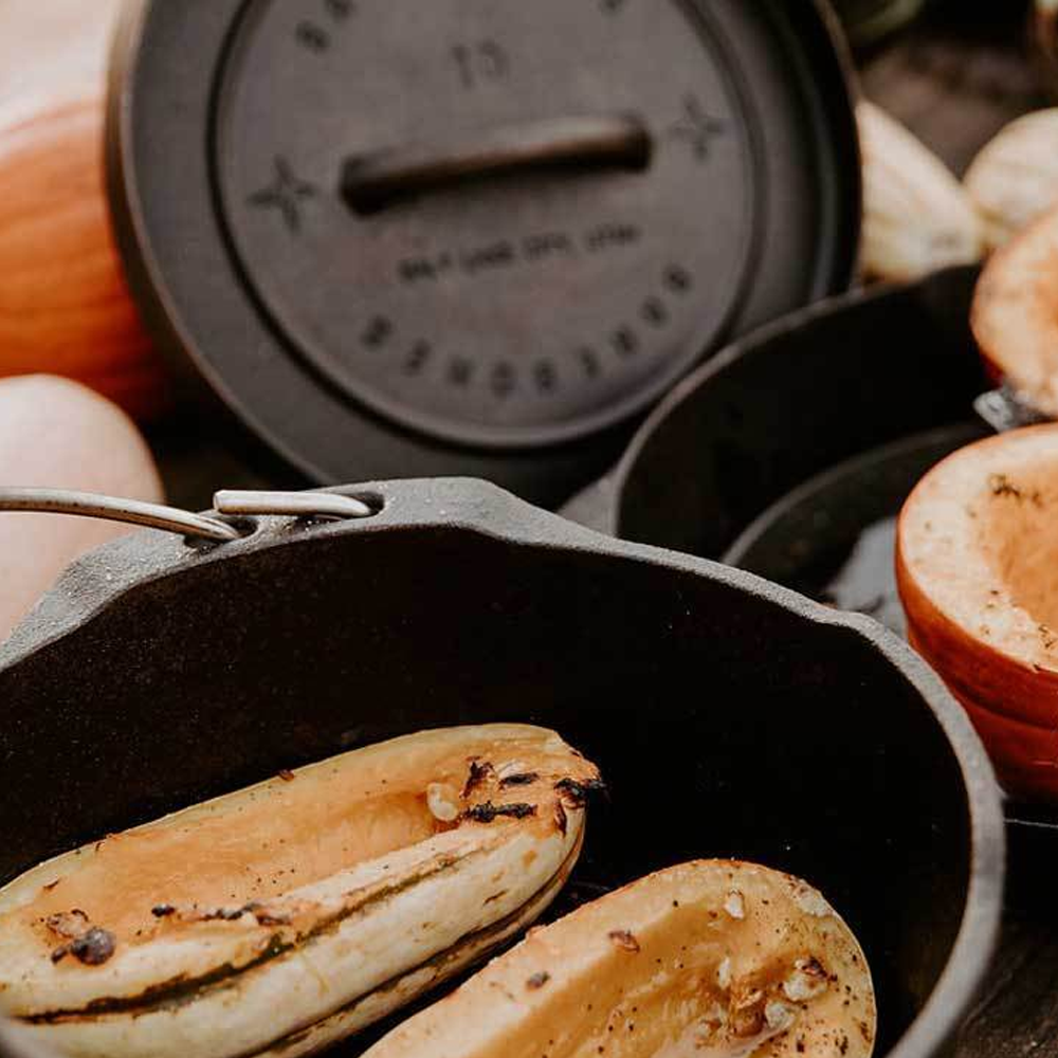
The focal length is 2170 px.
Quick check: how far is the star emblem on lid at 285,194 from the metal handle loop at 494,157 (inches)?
2.9 inches.
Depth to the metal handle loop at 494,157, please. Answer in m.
0.760 metres.
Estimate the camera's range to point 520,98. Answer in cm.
78.8 centimetres.
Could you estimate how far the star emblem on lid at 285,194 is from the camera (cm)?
75.3 centimetres.
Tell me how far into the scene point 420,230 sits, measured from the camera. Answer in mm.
774 millimetres.
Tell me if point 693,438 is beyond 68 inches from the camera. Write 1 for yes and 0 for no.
0
